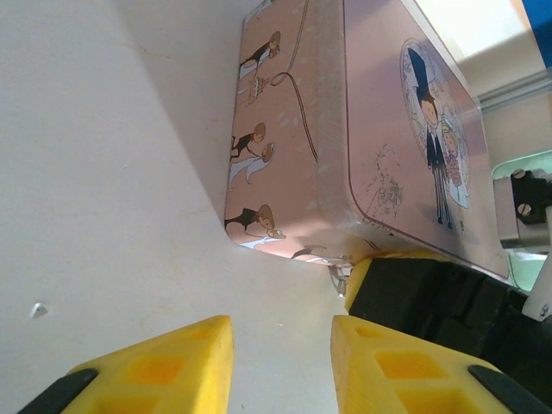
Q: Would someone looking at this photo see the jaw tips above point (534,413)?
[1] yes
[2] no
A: 1
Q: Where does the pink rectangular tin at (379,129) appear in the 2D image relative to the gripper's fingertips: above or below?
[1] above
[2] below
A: 1
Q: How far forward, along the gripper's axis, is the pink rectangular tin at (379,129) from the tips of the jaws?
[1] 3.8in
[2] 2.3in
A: 1
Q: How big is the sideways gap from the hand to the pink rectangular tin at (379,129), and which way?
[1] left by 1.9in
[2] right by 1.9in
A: 2
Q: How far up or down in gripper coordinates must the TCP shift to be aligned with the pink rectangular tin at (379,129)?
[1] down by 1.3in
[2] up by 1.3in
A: 2
